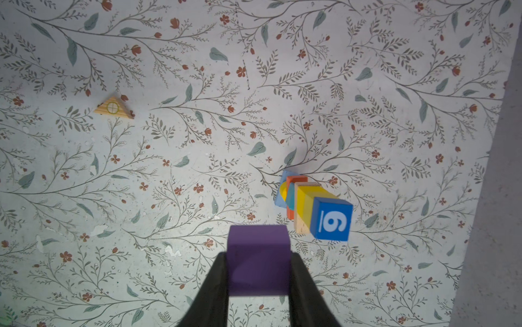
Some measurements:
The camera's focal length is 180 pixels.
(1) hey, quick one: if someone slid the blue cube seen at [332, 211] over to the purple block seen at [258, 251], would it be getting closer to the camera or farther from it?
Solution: closer
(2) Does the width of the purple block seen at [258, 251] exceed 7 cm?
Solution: No
